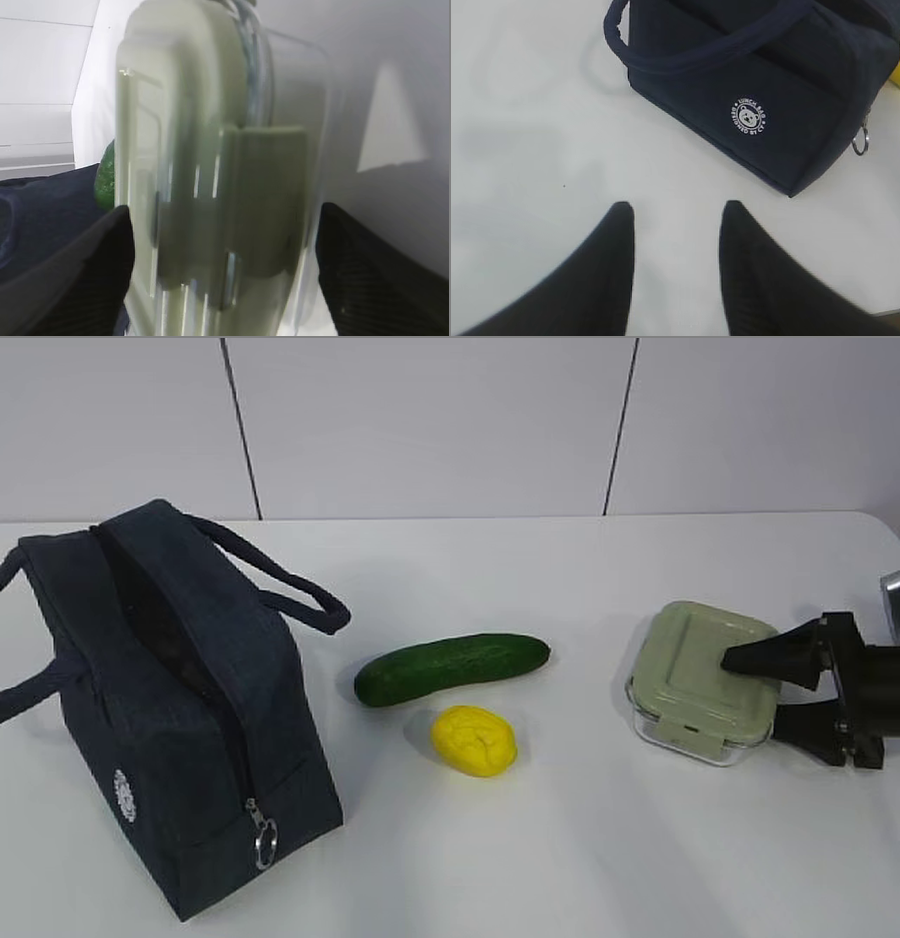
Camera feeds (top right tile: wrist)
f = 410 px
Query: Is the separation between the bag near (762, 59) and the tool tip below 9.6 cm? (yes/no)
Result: no
